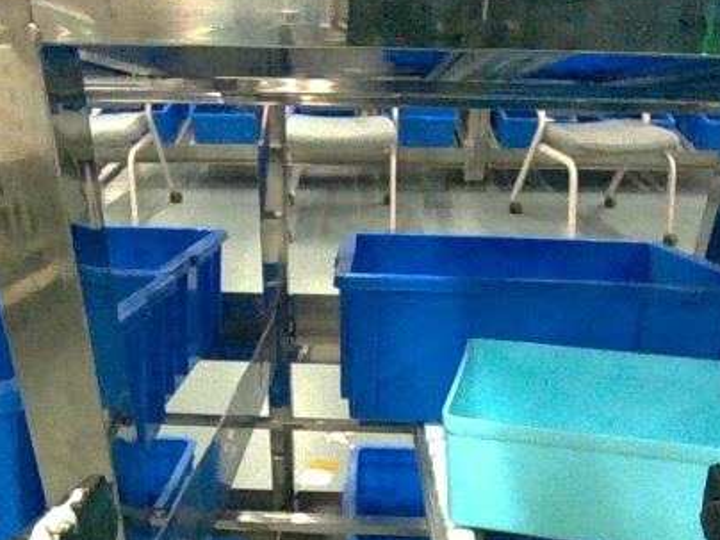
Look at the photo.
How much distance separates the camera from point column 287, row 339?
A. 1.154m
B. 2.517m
A
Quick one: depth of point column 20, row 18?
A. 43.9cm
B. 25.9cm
B
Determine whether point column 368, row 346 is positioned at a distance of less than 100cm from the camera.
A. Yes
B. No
A
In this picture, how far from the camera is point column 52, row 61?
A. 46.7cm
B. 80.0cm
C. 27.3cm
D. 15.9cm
C
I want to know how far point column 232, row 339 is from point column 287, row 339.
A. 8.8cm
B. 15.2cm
A
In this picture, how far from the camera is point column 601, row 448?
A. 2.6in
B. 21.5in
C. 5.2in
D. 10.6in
B
